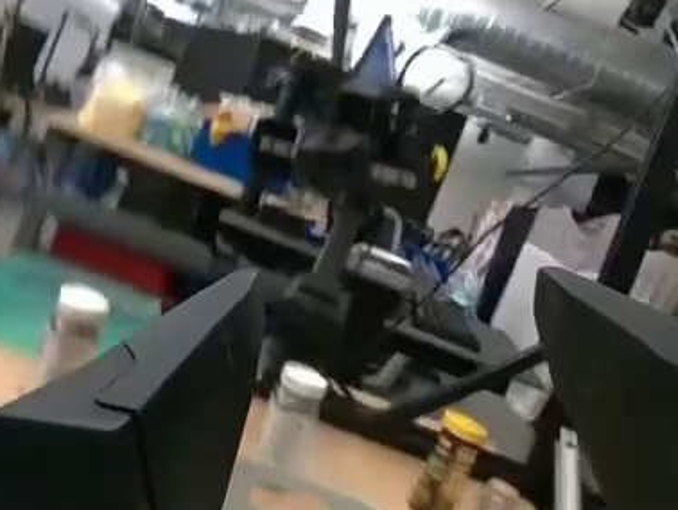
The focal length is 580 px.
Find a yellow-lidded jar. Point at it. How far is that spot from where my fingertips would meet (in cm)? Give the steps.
Where the fingertips would meet: at (392, 301), depth ≈ 11.0 cm
Yellow-lidded jar: at (463, 437), depth ≈ 59.7 cm
Forward = object depth − fingertip depth = 59.7 − 11.0 = 48.7 cm
Right of the fingertips ≈ 11.9 cm
Down from the fingertips ≈ 22.5 cm
Distance = √(forward² + right² + down²) = √(48.7² + 11.9² + 22.5²) = 55.0 cm
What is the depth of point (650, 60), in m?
4.194
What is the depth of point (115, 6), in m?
4.495
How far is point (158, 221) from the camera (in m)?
2.623
